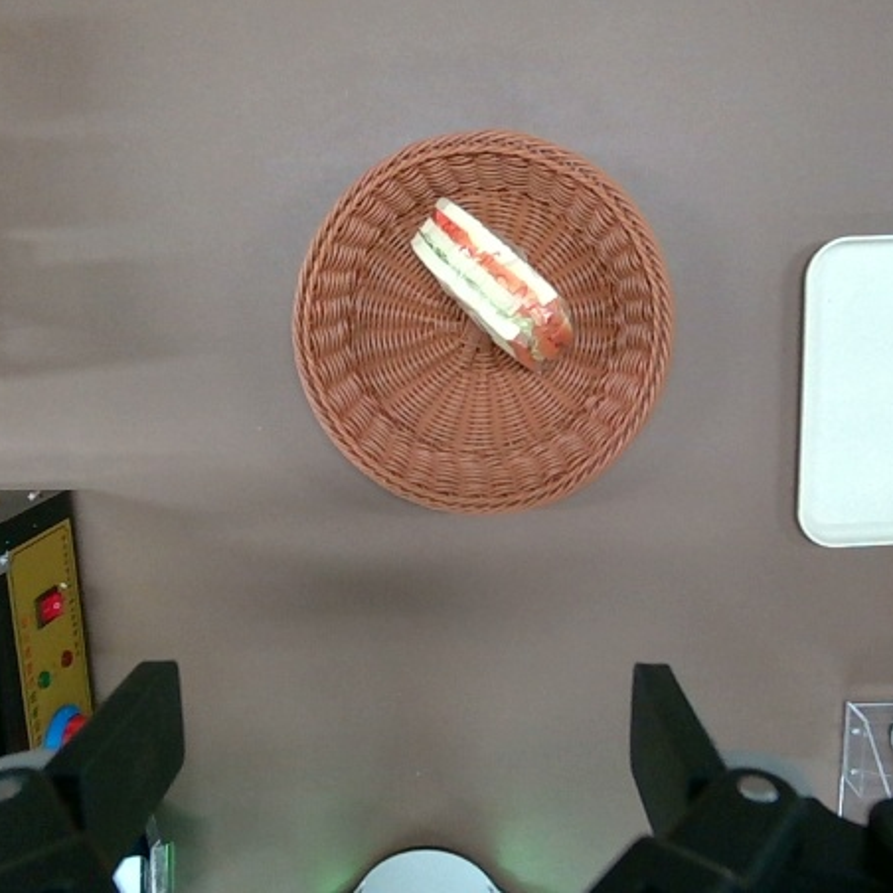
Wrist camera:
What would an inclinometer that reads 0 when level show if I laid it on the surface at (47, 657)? 89 degrees
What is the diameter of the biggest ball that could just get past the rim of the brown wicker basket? 28 cm
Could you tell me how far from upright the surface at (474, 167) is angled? 32 degrees
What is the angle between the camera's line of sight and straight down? 12 degrees
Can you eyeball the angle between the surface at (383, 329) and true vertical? 89 degrees
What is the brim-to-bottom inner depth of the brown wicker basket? 5 cm
